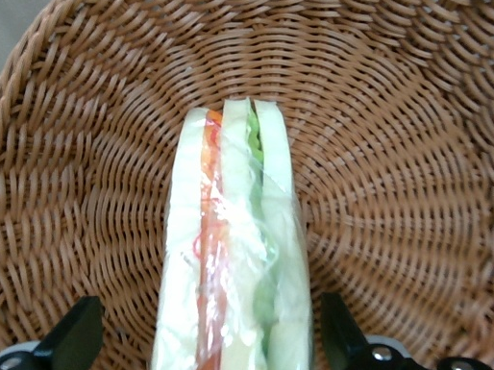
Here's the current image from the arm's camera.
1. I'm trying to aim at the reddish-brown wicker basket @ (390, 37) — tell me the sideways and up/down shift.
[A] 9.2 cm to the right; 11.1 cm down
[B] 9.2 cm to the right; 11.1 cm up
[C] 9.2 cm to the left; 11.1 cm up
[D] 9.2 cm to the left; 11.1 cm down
B
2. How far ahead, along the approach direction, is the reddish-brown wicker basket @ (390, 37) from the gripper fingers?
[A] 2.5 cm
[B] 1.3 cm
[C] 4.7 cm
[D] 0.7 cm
C
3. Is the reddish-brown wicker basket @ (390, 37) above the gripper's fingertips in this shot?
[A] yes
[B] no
A
